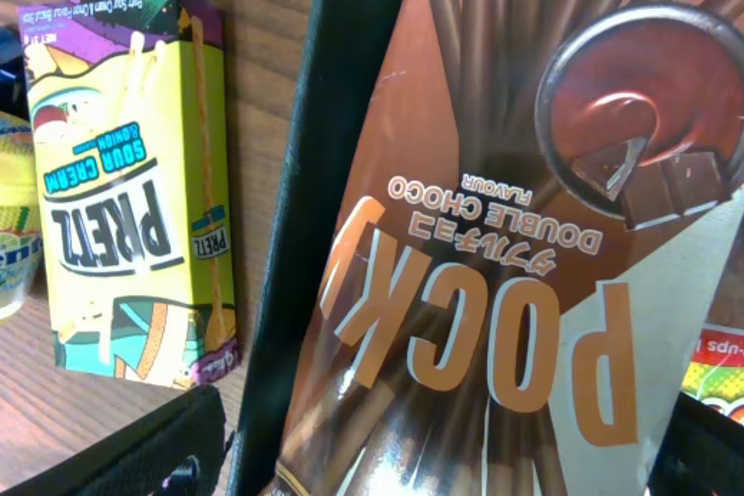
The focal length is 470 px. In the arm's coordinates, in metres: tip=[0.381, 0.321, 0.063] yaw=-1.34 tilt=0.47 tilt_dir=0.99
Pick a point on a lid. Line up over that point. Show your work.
Lid: pixel (2, 159)
Spot straight below the gripper: (472, 356)
Error right in the image ≈ -0.188 m
Error up in the image ≈ 0.062 m
Image right, in the arm's axes = (cos(yaw), sin(yaw)) = (cos(-1.34), sin(-1.34)) = (0.229, -0.973)
Image up, in the arm's axes = (-sin(yaw), cos(yaw)) = (0.973, 0.229)
Move = error right × image right + error up × image up = -0.188 × (0.229, -0.973) + 0.062 × (0.973, 0.229) = (0.017, 0.197) m
New position = tip + move = (0.381, 0.321) + (0.017, 0.197) = (0.398, 0.518) m
Length of the move = √(0.017² + 0.197²) = 0.198 m
Lined up to begin with (within 0.02 m)? 0.198 ≥ 0.02, so no
